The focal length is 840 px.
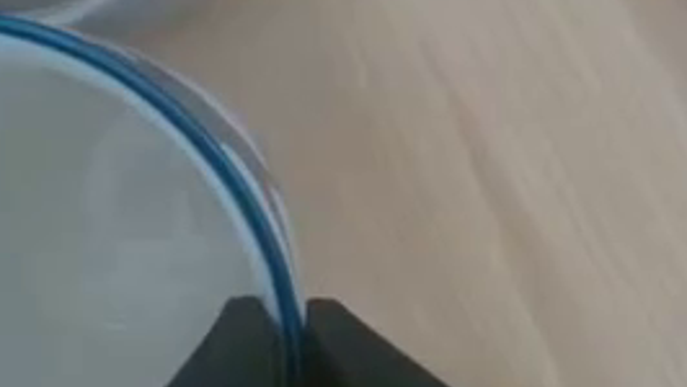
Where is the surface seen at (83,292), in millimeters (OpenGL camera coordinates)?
(-43, -17, -136)

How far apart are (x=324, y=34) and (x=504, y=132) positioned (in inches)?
2.16

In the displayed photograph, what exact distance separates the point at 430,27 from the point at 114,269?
12.7cm

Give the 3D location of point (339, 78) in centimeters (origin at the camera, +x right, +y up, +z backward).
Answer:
(-0.2, 3.1, -23.2)

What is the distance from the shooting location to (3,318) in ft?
0.429

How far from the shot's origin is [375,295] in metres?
0.236

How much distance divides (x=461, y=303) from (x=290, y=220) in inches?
2.03

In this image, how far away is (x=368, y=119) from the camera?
0.765 feet

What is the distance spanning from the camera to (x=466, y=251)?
23.7 cm

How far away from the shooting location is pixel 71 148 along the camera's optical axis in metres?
0.130

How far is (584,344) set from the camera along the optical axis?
240mm

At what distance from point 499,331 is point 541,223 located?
0.031 m

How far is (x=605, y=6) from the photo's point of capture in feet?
0.771

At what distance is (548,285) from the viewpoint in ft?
0.783

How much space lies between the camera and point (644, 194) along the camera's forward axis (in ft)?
0.782

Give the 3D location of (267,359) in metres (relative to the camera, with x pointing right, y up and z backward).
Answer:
(-0.008, -0.017, -0.085)

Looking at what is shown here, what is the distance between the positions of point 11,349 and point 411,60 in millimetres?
139
